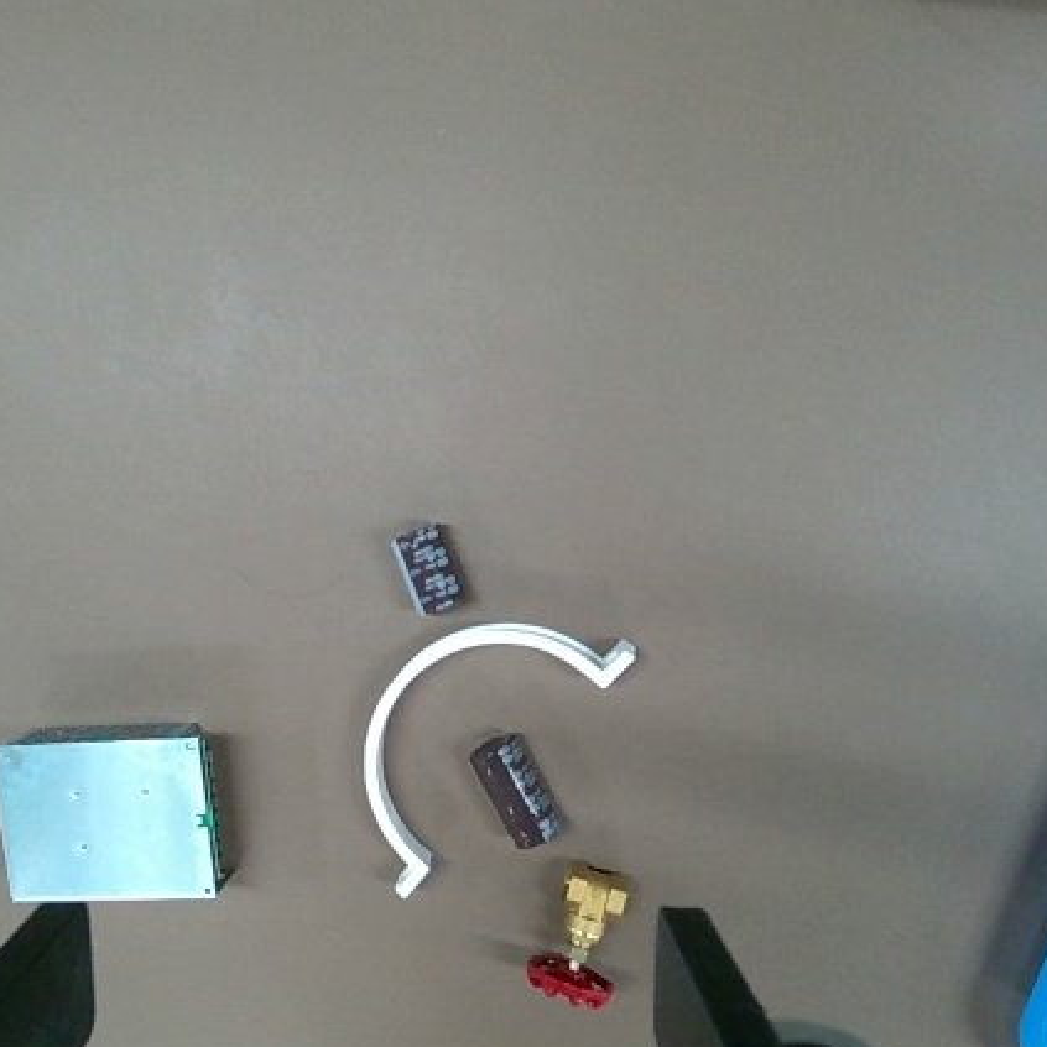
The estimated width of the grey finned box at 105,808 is 13 centimeters.
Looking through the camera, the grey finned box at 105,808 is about 56 centimeters away.
